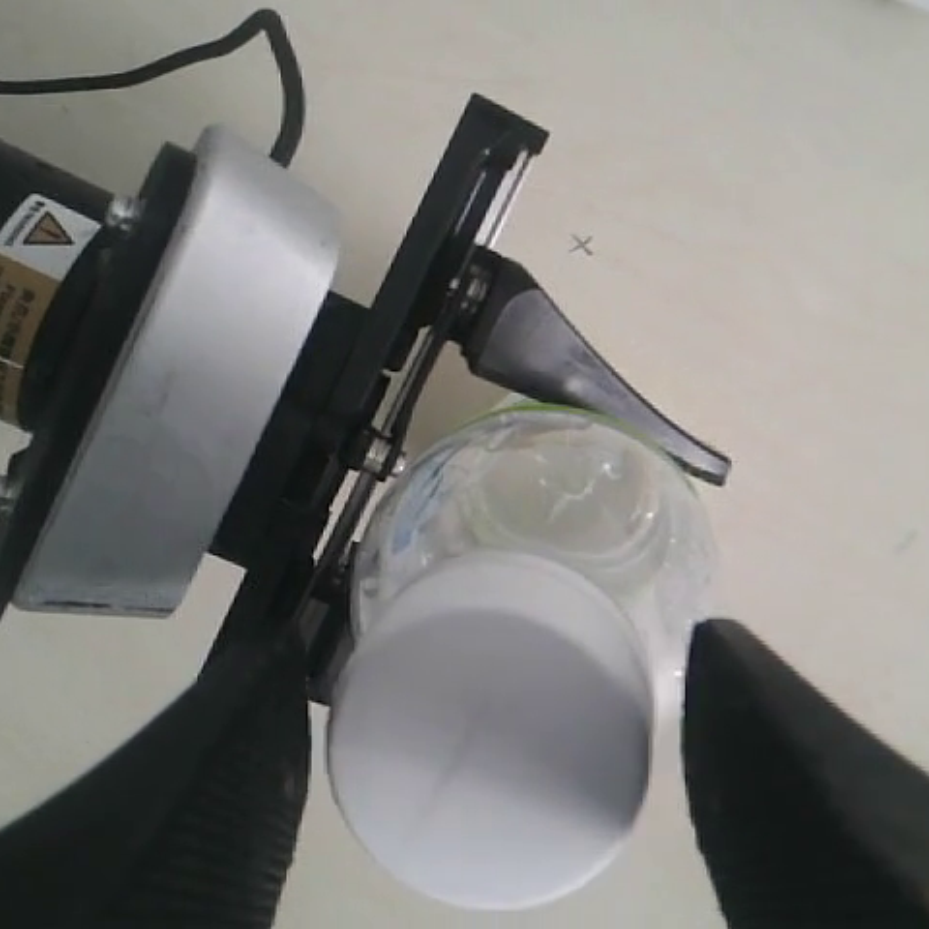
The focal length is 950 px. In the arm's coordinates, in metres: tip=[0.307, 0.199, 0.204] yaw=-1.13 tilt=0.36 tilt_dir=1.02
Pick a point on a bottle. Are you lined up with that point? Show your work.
Bottle: at (533, 569)
Where the gripper would land: (500, 695)
Offset right in the picture ≈ 0.004 m
Offset up in the picture ≈ 0.015 m
Picture right, in the arm's axes = (cos(yaw), sin(yaw)) = (cos(-1.13), sin(-1.13)) = (0.427, -0.904)
Picture up, in the arm's axes = (-sin(yaw), cos(yaw)) = (0.904, 0.427)
Move = offset right * picture right + offset up * picture up = 0.004 * (0.427, -0.904) + 0.015 * (0.904, 0.427) = (0.015, 0.003) m
New position = tip + move = (0.307, 0.199) + (0.015, 0.003) = (0.322, 0.202) m
Length of the move = sqrt(0.015^2 + 0.003^2) = 0.015 m
Lined up (within 0.02 m)? 0.015 < 0.02, so yes
